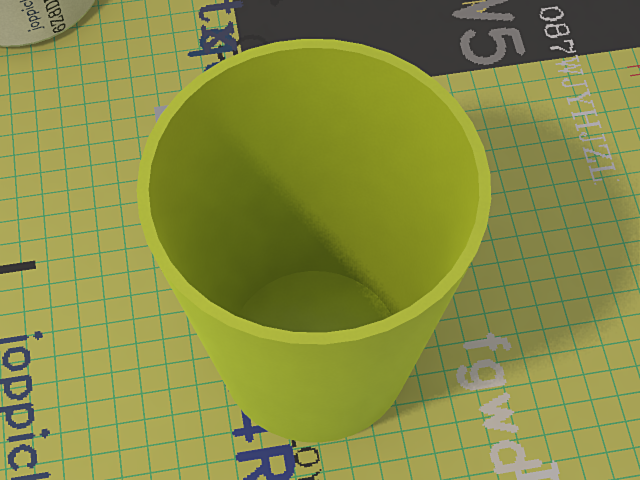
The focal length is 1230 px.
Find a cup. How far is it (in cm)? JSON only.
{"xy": [314, 225], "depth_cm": 39.4}
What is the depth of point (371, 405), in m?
0.363
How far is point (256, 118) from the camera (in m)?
0.346
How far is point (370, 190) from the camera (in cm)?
37.2
